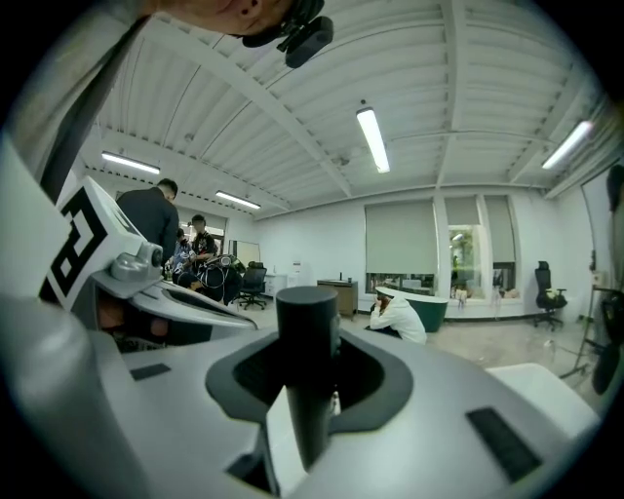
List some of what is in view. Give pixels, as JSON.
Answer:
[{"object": "black cylindrical shower head handle", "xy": [308, 357]}]

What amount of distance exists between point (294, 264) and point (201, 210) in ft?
10.400

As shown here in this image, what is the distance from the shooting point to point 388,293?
223.9cm

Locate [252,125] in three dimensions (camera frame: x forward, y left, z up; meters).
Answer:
(1.505, 0.787, 1.683)

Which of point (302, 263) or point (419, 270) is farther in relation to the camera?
point (302, 263)

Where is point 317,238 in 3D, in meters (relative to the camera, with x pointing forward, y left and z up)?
(3.806, -0.151, 0.364)

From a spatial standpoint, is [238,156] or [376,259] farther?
[376,259]

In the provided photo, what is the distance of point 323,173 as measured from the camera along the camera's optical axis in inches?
105.03

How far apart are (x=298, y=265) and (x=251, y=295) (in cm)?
141.2

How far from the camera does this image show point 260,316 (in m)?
2.679

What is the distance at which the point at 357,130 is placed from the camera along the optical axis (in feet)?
5.184

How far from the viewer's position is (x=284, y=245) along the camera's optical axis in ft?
14.315

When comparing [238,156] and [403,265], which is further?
[403,265]

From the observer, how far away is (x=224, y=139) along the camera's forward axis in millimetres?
1680

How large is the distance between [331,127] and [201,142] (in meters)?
1.976

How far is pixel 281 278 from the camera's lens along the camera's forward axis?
4.085 m

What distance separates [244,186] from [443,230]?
420.2 cm

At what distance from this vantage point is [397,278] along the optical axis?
2833 millimetres
